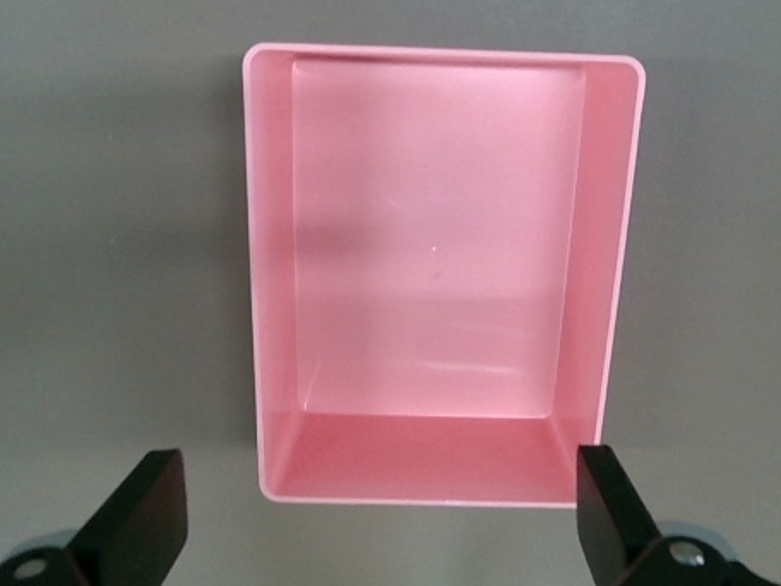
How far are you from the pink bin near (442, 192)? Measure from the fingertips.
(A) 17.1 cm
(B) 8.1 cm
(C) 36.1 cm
(C) 36.1 cm
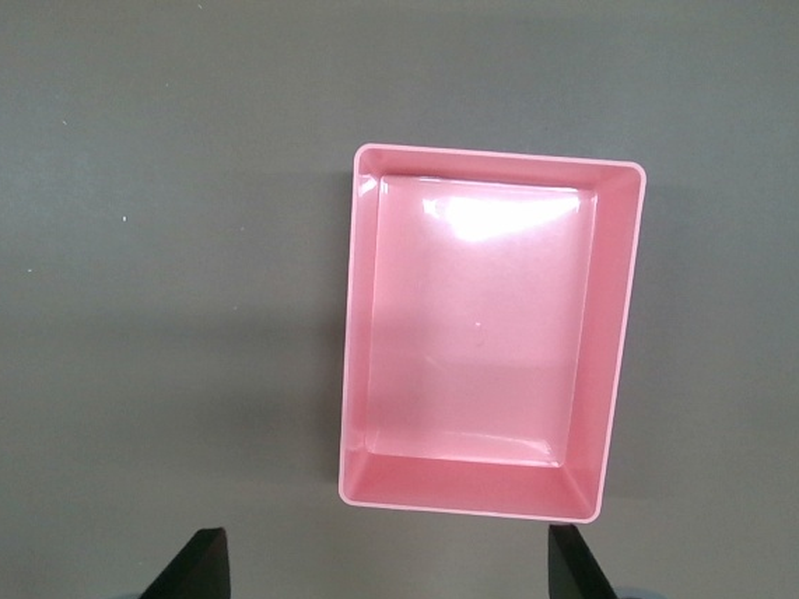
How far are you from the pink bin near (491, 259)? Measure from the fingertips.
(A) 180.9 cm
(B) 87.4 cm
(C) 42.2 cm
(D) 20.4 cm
(C) 42.2 cm
